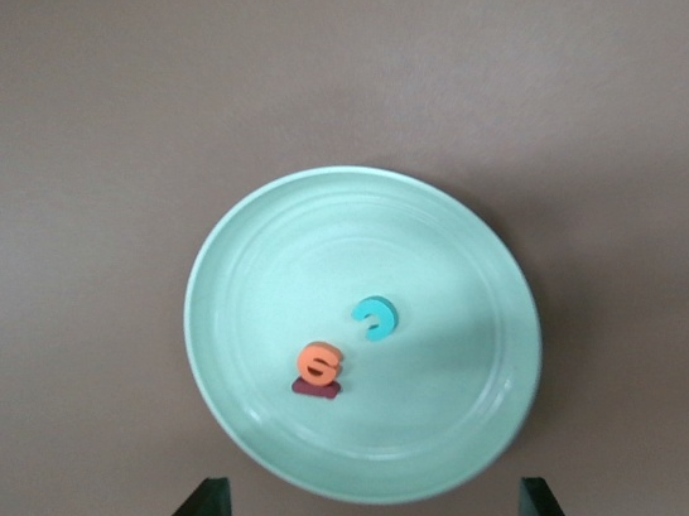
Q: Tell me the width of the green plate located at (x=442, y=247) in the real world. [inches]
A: 7.7 inches
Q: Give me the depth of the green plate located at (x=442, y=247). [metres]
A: 0.259 metres
